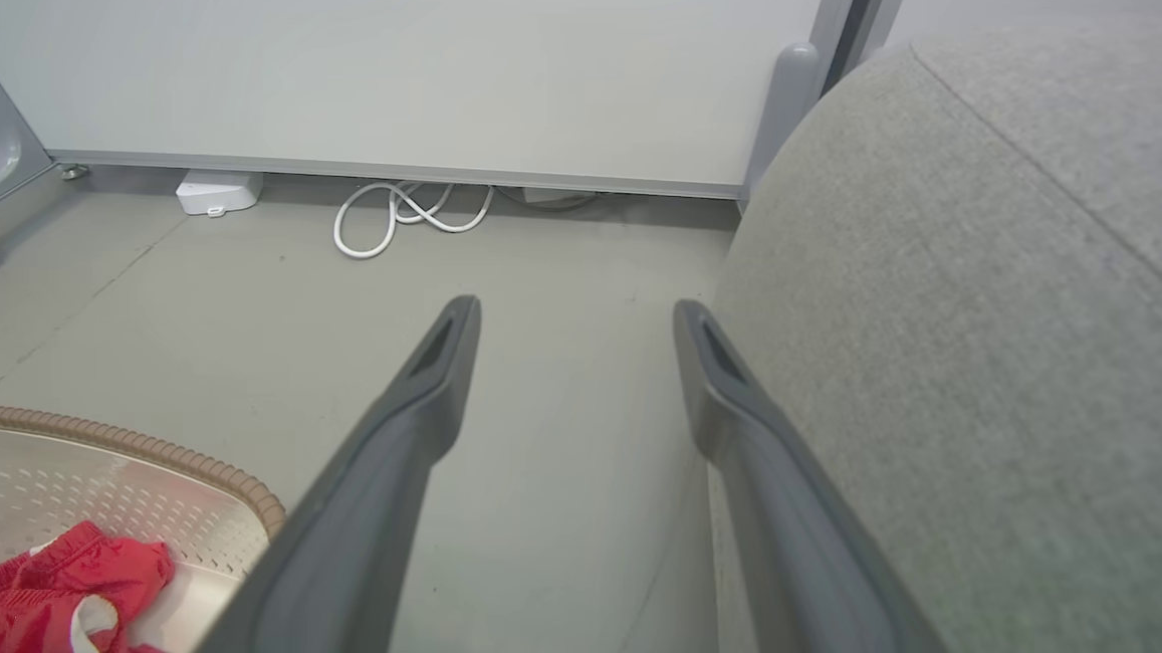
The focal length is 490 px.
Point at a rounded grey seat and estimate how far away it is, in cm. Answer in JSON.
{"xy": [995, 332], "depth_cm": 10.6}
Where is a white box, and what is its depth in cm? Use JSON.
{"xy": [218, 194], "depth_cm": 65.5}
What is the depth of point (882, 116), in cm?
18.0
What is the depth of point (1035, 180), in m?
0.118
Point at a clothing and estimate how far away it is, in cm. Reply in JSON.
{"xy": [52, 583], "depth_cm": 27.3}
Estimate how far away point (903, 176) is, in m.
0.154
